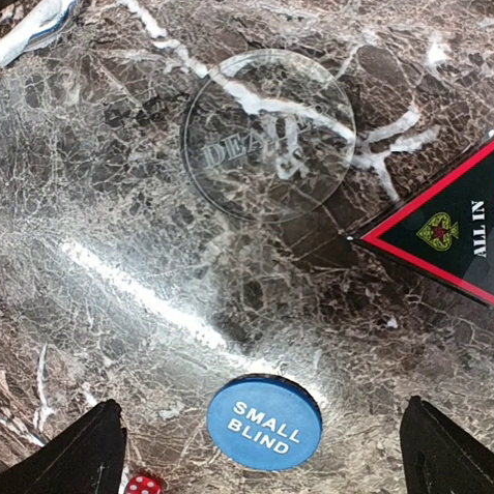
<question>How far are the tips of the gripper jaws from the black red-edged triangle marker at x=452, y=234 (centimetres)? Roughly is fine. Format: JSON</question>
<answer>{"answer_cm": 8}</answer>
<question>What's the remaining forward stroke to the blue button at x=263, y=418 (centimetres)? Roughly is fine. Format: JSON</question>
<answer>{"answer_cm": 3}</answer>
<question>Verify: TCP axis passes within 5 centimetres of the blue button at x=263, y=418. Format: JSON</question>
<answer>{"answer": true}</answer>
